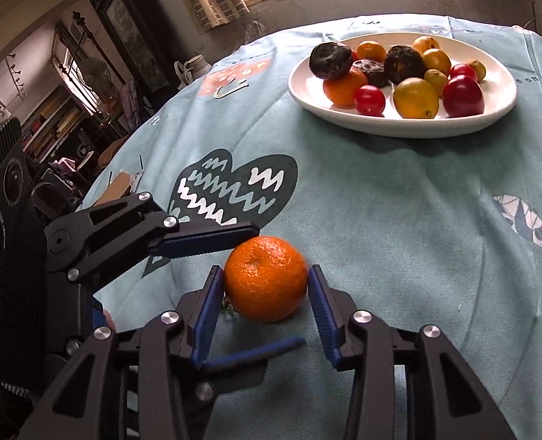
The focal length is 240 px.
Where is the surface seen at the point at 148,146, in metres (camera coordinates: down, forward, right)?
(-0.128, 0.366, -0.214)

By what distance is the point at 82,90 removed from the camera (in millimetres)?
2285

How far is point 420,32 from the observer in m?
0.25

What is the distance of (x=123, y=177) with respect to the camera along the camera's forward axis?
1.085 feet

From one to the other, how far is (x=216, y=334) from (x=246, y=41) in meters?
1.30

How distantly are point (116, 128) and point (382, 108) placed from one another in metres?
3.04

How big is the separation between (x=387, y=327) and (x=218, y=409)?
10.6cm

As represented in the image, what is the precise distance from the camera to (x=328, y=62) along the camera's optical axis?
169mm

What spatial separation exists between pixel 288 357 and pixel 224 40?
1.57 meters

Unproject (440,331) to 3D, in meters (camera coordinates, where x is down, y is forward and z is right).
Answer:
(0.041, 0.063, 0.061)

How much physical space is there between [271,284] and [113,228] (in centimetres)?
9.2

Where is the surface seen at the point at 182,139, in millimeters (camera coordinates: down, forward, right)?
(-116, 317, -129)

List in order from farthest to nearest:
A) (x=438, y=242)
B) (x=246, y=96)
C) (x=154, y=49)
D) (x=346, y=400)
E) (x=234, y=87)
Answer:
1. (x=154, y=49)
2. (x=234, y=87)
3. (x=246, y=96)
4. (x=438, y=242)
5. (x=346, y=400)

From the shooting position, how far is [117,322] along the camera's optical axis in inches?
6.82

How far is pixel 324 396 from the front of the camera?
9.1 centimetres

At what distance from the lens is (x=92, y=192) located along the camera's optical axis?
0.38 metres

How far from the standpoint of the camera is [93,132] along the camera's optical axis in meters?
2.94

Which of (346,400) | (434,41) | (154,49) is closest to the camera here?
(346,400)

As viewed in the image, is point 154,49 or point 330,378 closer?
point 330,378

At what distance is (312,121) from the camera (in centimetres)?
22.2

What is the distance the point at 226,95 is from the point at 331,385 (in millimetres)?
393

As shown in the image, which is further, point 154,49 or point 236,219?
point 154,49
